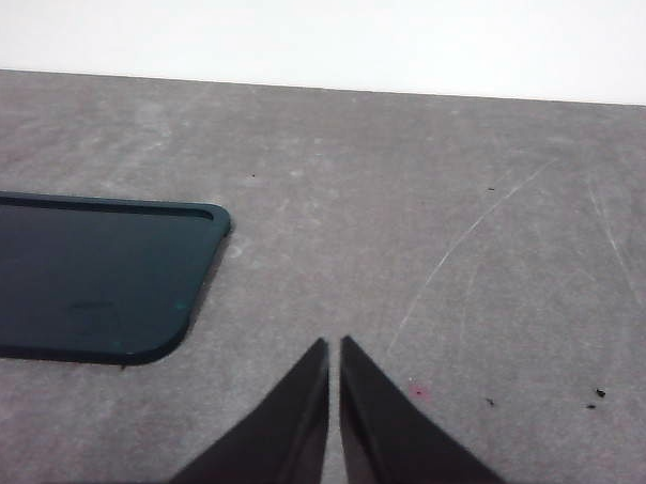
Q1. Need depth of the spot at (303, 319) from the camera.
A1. 30.0 centimeters

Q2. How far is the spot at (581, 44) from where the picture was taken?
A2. 64.3 centimeters

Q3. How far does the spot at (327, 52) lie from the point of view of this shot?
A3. 66.9 centimeters

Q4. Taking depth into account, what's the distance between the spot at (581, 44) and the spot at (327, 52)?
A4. 34.2 centimeters

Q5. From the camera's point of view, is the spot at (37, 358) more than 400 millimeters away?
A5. Nope

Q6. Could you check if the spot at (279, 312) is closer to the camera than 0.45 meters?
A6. Yep

